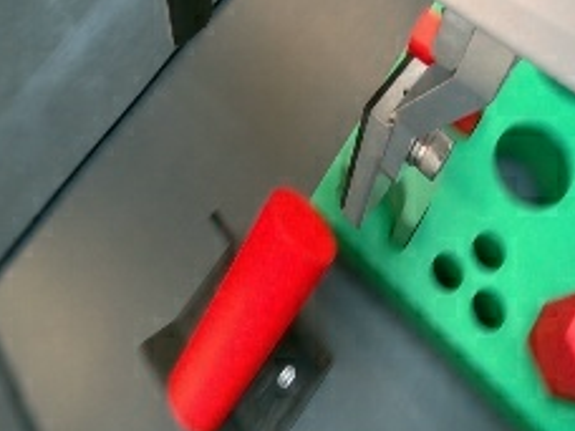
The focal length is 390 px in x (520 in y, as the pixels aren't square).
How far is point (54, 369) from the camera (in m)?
0.373
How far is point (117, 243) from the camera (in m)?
0.396
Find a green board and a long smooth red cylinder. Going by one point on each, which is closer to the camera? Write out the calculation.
Green board: pixel (495, 243), depth ≈ 28.9 cm
Long smooth red cylinder: pixel (288, 248), depth ≈ 22.9 cm
Depths: 22.9 < 28.9
Answer: long smooth red cylinder
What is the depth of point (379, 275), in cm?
30.4
